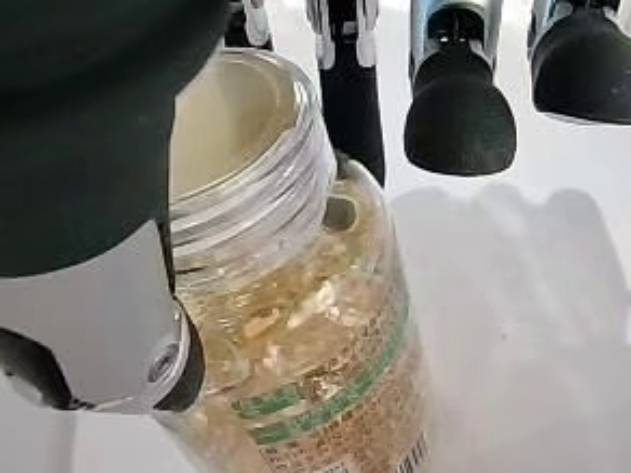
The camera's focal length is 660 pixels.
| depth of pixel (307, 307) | 94 mm |
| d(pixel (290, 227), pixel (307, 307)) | 12 mm |
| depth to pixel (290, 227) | 89 mm |
